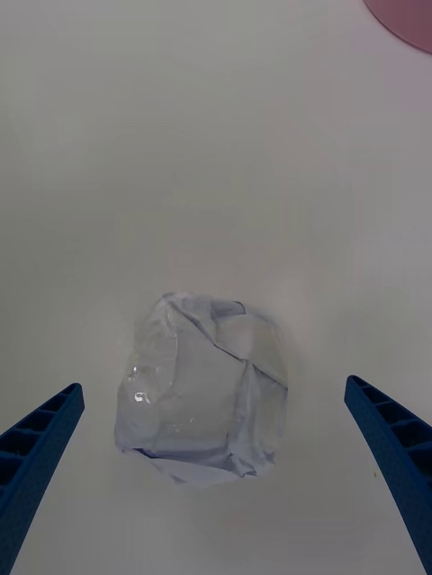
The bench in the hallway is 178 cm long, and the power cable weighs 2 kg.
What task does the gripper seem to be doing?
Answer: It seems to be about to pick up a crumpled wad from a pale surface.
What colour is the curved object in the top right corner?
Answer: It is pink.
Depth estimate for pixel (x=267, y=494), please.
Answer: roughly 172 mm
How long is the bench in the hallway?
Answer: 178 cm
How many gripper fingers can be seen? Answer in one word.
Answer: Two
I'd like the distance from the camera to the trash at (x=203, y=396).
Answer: roughly 119 mm
